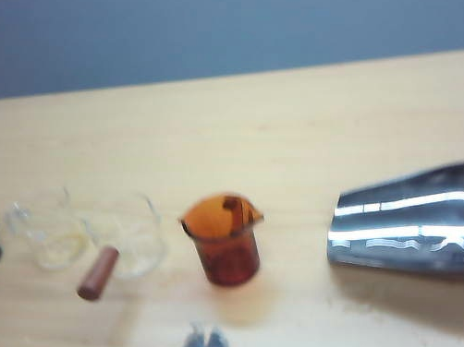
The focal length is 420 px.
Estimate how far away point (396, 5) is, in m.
0.632
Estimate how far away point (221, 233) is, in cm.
35.4
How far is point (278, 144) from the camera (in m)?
0.530
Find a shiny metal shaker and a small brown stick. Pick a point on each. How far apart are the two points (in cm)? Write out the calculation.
Shiny metal shaker: pixel (434, 221), depth ≈ 35.2 cm
Small brown stick: pixel (98, 272), depth ≈ 33.5 cm
Offset in the image plane ≈ 27.8 cm
Depth offset = 35.2 - 33.5 = 1.7 cm
Distance = √(offset in the image plane² + depth offset²) = √(27.8² + 1.7²) = 27.9 cm
